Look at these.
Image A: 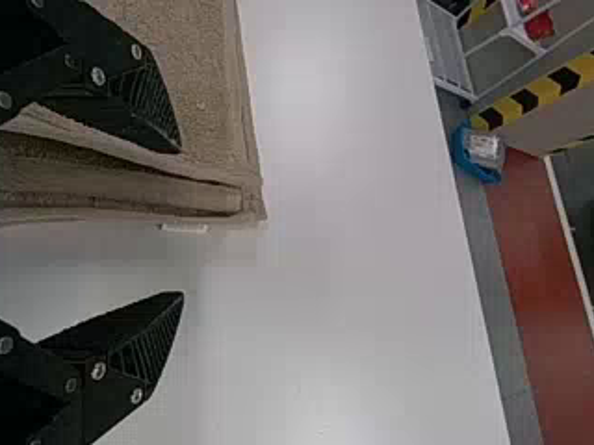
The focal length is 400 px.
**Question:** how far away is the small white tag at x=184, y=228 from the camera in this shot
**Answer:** 10 inches.

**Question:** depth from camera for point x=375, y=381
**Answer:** 12 inches.

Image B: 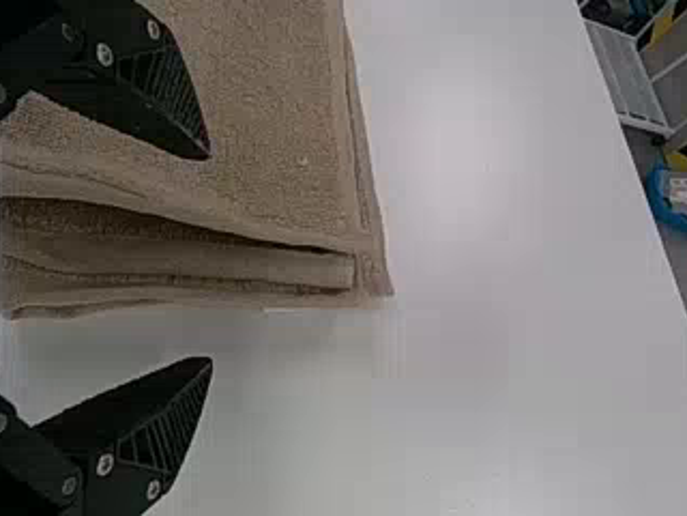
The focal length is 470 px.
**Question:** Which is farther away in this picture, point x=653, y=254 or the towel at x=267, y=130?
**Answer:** Point x=653, y=254.

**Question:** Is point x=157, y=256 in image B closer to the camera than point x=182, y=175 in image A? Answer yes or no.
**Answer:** Yes.

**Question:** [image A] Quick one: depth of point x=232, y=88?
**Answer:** 11 inches.

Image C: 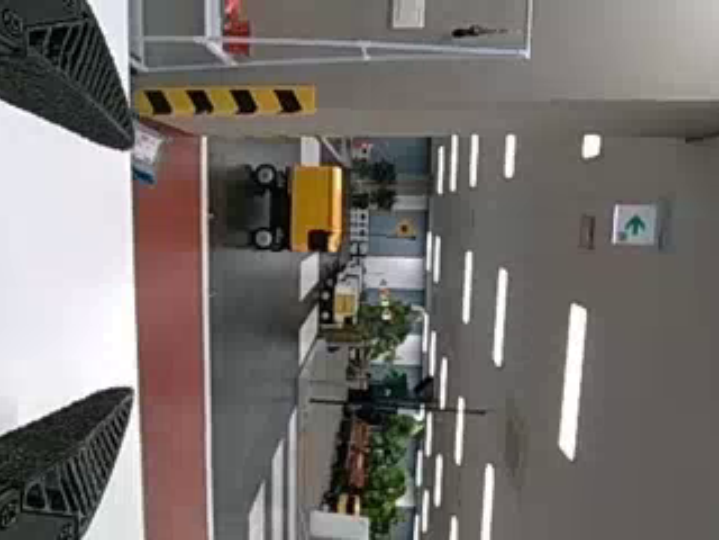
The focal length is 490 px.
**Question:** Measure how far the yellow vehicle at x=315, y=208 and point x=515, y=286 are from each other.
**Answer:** 119 inches.

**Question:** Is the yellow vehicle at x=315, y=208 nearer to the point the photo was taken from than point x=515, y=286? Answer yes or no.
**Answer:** Yes.

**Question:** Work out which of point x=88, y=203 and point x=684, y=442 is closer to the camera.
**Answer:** Point x=88, y=203.

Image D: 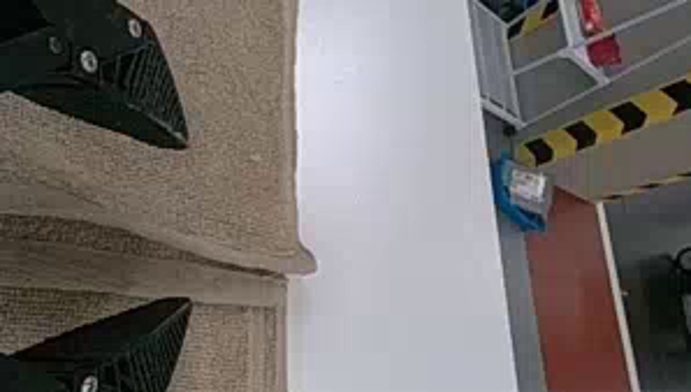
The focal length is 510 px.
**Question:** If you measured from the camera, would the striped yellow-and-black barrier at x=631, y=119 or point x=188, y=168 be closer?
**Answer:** Point x=188, y=168.

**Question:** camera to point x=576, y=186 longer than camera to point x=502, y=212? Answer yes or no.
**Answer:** Yes.

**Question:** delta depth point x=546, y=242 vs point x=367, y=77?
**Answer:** 75 inches.

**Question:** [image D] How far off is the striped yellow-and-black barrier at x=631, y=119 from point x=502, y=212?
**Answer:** 24 inches.

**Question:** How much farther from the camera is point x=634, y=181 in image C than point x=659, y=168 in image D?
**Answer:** 38 inches.

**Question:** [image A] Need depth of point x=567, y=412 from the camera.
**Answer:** 77 inches.

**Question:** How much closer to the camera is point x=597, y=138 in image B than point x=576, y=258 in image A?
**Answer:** 83 inches.

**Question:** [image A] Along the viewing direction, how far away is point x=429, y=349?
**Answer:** 13 inches.

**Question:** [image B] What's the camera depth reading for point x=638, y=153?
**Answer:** 72 inches.

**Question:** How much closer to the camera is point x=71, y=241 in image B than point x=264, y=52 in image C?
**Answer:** 69 inches.

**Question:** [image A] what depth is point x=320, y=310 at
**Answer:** 11 inches.

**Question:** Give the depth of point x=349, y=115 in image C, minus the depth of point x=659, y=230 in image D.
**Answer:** -49 inches.

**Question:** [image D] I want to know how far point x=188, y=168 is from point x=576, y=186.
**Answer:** 101 inches.

